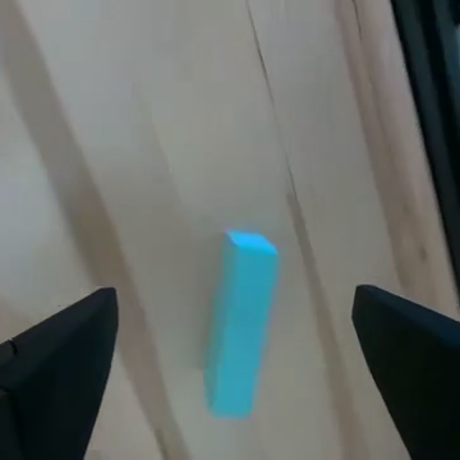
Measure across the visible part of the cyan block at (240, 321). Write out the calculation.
Real size ≈ 7.1 cm
Edge pixels: (226, 415), (254, 234)
Size in the image = √((254 - 226)² + (415 - 234)²) = 183 px
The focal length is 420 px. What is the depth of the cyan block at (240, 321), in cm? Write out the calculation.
Depth = focal length × real size / size in the image = 420 × 7.1 / 183 = 16.3 cm
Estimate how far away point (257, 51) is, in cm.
16.1
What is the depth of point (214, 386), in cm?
16.0
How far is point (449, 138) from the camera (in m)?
0.173
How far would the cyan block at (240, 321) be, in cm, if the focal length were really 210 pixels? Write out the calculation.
Depth = focal length × real size / size in the image = 210 × 7.1 / 183 = 8.1 cm
